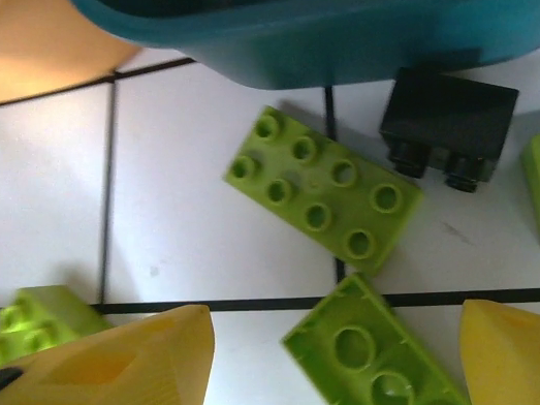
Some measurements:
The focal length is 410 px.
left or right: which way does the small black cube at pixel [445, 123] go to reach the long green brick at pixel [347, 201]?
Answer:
left
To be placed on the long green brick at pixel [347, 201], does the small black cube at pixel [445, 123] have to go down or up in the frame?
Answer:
down
